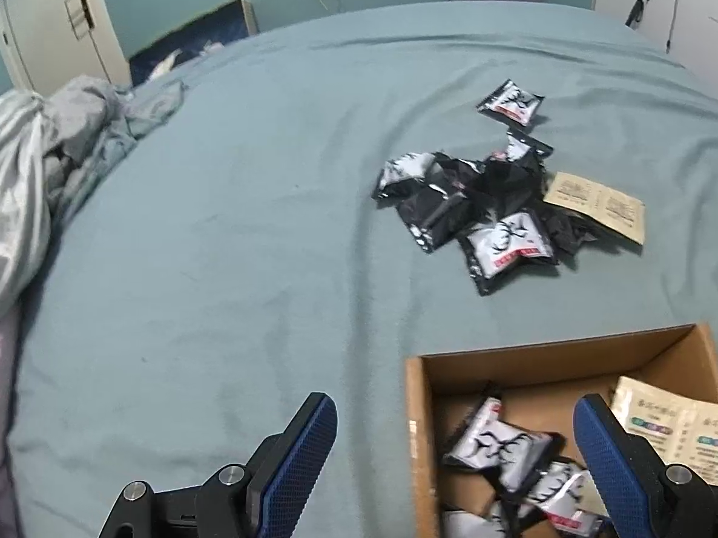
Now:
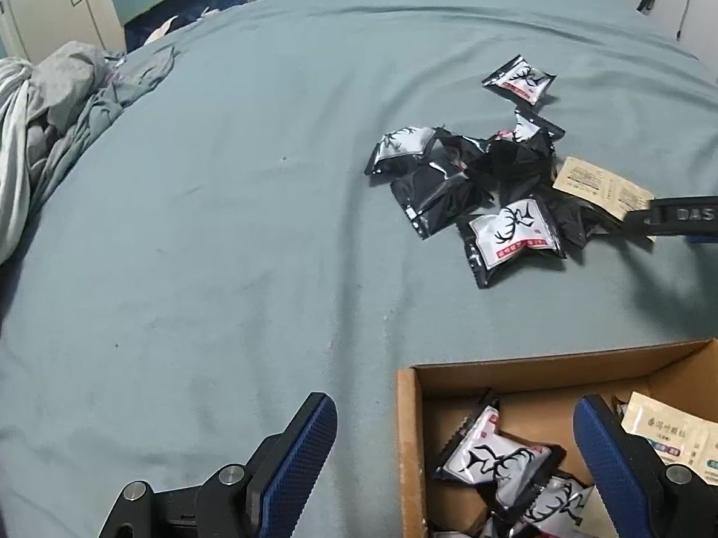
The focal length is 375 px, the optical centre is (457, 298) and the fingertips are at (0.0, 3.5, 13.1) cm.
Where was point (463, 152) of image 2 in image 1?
[460, 173]
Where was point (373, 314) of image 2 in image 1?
[385, 322]
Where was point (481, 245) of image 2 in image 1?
[480, 256]
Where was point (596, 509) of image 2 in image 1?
[595, 492]
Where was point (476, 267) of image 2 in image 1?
[477, 277]
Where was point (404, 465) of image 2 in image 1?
[415, 455]
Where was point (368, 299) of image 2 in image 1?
[381, 309]
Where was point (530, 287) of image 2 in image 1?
[527, 292]
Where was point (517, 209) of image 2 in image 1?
[511, 222]
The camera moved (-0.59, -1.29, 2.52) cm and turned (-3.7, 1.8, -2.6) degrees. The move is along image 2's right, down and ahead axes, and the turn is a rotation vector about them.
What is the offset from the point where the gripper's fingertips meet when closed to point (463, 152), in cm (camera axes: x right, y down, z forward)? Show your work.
Match in image 1: (460, 173)
Lens distortion: small
With the camera's turn undone = (460, 173) rotated by (3.7, -1.8, 2.6) degrees = (455, 145)
Disparity in x = 455 - 463 = -8 px, too small to triangulate
Depth ~ 27.6 cm
Right of the camera ~ 0.5 cm
Down from the camera ~ -11.3 cm
Offset = (right, down, depth) - fingertips = (0.5, -11.3, 27.6) - (0.0, 3.5, 13.1) = (0.5, -14.8, 14.5) cm
Between the fingers? no
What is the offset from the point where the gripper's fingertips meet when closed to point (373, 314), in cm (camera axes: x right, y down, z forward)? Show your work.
Match in image 1: (385, 322)
Lens distortion: small
With the camera's turn undone = (385, 322) rotated by (3.7, -1.8, 2.6) degrees = (372, 294)
Disparity in y = 294 - 314 = -20 px
Pixels from centre = 294 - 298 = -4 px
Depth = (focal length * move down - pixels from centre * move ahead) / disparity = (375 * (-1.29) - (-4) * 2.52) / (-20) = (-483.75 - (-10.08)) / (-20) = -473.67 / (-20) = 23.7 cm
Right of the camera = (x - centre x) * depth / focal length = (373 - 457) * 23.7 / 375 = -5.3 cm
Down from the camera = (y - centre y) * depth / focal length = (314 - 298) * 23.7 / 375 = 1.0 cm
Offset = (right, down, depth) - fingertips = (-5.3, 1.0, 23.7) - (0.0, 3.5, 13.1) = (-5.3, -2.5, 10.6) cm
Between the fingers? no
